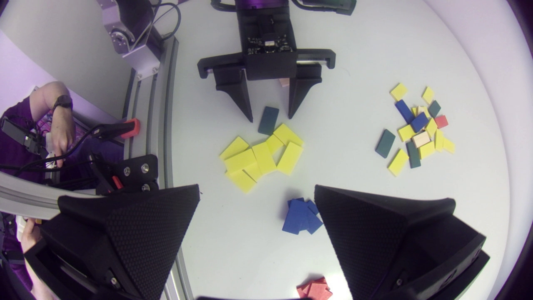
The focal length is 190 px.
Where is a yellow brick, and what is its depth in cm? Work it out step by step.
Position in the image: (293, 151)
Edge pixels: (282, 172), (297, 144)
Span in the image = sqrt((297 - 282)^2 + (172 - 144)^2) = 32 px
Physical span ≈ 4.1 cm
Depth = focal length * physical span / span in the image = 190 * 4.1 / 32 = 24.3 cm
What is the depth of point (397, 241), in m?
0.04
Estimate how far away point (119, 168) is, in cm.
24.2
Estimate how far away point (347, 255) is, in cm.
7.3
